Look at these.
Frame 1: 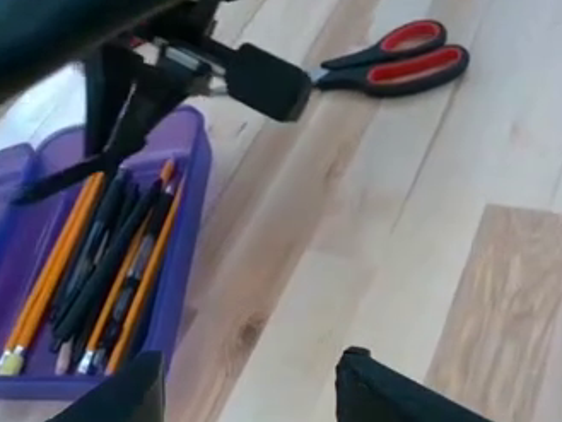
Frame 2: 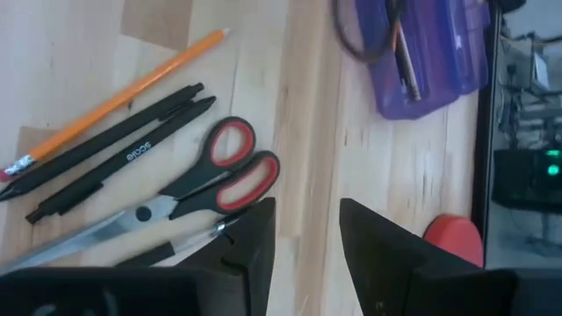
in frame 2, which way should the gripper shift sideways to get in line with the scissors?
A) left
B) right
A) left
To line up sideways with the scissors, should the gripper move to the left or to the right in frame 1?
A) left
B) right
B) right
